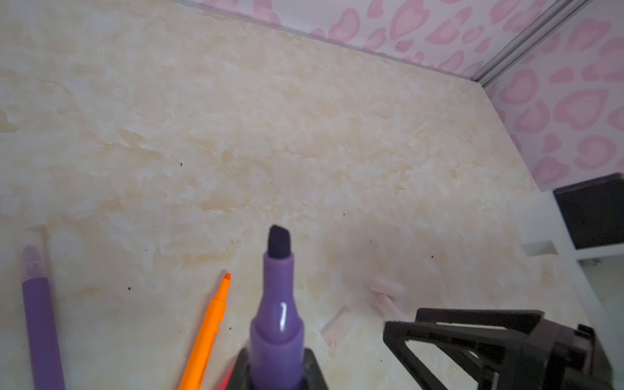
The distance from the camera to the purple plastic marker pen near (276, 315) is 6.6 cm.
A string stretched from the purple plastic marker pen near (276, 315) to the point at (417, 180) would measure 42.2 cm.
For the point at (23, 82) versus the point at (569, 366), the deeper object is the point at (23, 82).
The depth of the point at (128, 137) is 26.2 cm.
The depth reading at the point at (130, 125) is 26.9 cm.
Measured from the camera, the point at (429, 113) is 55.5 cm away.
